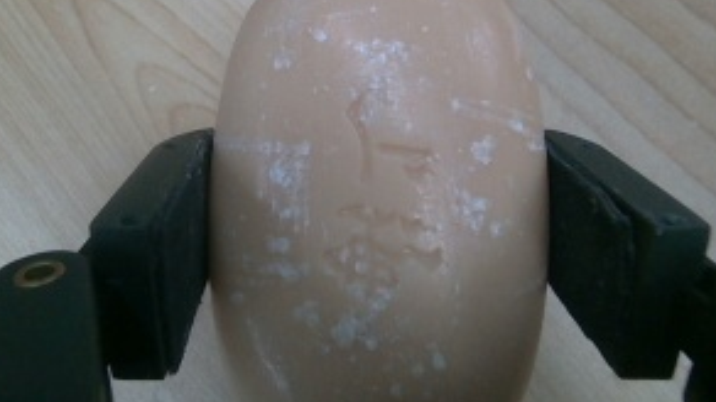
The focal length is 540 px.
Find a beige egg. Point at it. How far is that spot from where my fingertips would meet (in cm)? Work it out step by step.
Where the fingertips would meet: pixel (372, 170), depth ≈ 11.2 cm
Beige egg: pixel (378, 175), depth ≈ 7.0 cm
Ahead = object depth − fingertip depth = 7.0 − 11.2 = -4.2 cm
Right of the fingertips ≈ -0.2 cm
Down from the fingertips ≈ -0.2 cm
Straight-line distance = √(ahead² + right² + down²) = √((-4.2)² + (-0.2)² + (-0.2)²) = 4.2 cm
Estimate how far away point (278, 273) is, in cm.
7.2
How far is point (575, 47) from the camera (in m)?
0.13
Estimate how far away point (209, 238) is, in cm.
8.4
